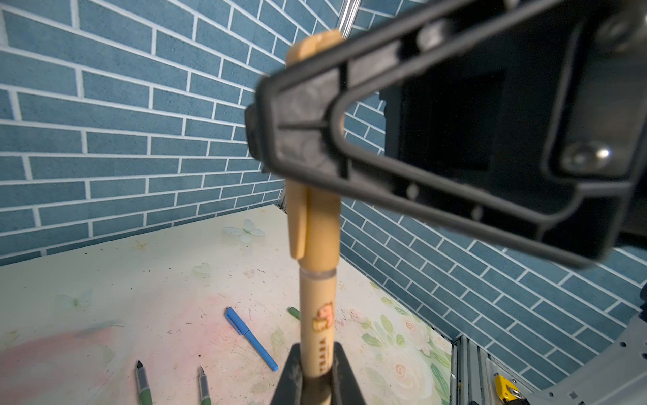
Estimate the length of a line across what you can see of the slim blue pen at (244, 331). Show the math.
Actual size: about 13.3 cm
Edge pixels: (226, 310), (276, 370)
Size in the image = sqrt((276 - 226)^2 + (370 - 310)^2) = 78 px
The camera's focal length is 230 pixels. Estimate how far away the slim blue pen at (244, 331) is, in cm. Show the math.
Depth = focal length * actual size / size in the image = 230 * 13.3 / 78 = 39.2 cm
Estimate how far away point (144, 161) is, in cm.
43.1
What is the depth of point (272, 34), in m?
0.499
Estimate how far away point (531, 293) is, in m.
0.557
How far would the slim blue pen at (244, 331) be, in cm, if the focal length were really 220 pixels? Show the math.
Depth = focal length * actual size / size in the image = 220 * 13.3 / 78 = 37.5 cm
